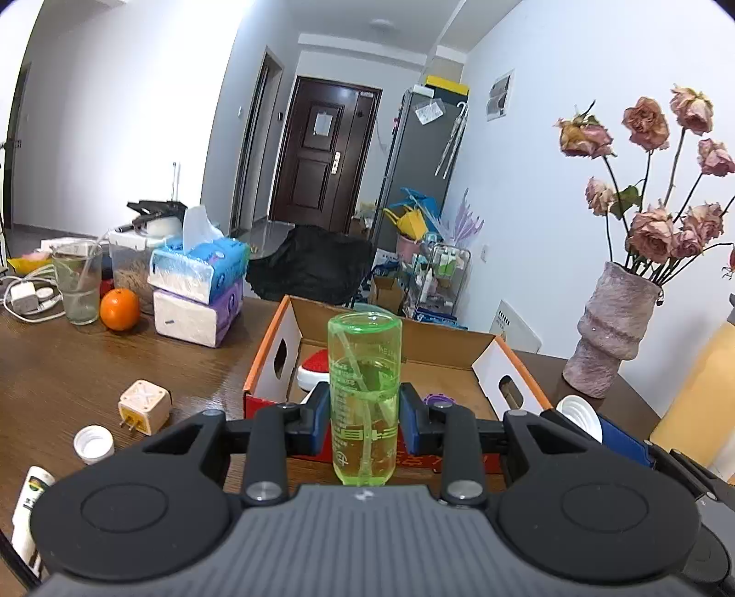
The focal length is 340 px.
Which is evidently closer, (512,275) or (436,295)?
(512,275)

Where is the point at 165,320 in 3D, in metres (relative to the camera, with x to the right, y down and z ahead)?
(-0.275, 0.019, 0.413)

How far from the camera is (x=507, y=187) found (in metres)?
1.680

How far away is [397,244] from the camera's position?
114.56 inches

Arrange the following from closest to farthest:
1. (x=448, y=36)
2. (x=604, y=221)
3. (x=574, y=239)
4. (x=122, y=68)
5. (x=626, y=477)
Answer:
(x=626, y=477), (x=604, y=221), (x=574, y=239), (x=122, y=68), (x=448, y=36)

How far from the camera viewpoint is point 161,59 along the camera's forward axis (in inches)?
74.06

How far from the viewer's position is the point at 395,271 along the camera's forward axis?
2752mm

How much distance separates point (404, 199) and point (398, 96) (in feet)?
7.290

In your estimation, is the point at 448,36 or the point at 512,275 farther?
the point at 448,36

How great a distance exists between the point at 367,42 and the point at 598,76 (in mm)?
3718

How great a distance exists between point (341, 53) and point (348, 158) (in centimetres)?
153.7

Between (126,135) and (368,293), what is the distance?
250.1 cm

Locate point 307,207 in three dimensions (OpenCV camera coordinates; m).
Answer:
(-0.812, -1.369, 4.586)

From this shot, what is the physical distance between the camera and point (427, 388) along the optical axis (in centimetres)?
46.6

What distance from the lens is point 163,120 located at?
2102 mm

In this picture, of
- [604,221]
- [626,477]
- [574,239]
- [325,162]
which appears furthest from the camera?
[325,162]

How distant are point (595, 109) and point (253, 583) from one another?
1461 mm

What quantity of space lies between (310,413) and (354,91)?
4.843 meters

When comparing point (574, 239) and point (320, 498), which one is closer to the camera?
point (320, 498)

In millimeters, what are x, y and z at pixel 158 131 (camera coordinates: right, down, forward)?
(-1673, -1417, 2135)

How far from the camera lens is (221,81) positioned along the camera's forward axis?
2.042 meters

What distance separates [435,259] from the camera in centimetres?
199.7

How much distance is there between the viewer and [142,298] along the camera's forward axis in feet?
1.472
